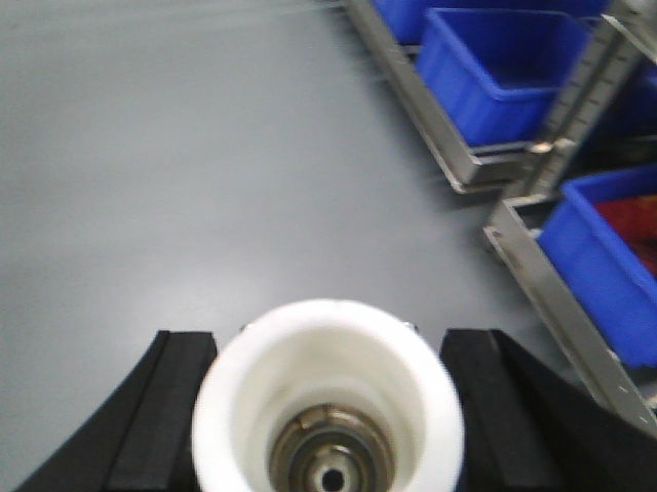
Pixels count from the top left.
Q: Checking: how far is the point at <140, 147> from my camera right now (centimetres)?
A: Along the camera's viewing axis, the point at <140, 147> is 153.7 cm out.
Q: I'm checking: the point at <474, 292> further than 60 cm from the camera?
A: Yes
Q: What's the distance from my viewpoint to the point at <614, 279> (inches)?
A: The depth of the point at <614, 279> is 43.3 in.
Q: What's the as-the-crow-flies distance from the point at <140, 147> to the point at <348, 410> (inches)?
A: The distance of the point at <140, 147> from the point at <348, 410> is about 60.8 in.
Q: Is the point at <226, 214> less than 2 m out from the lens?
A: Yes
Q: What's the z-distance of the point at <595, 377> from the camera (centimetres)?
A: The point at <595, 377> sits 115.9 cm from the camera.
